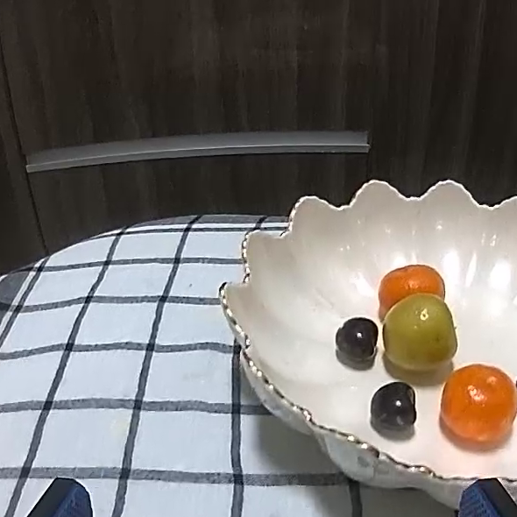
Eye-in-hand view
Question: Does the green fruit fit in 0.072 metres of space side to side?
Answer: Yes.

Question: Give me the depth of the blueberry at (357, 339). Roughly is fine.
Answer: 0.33 metres.

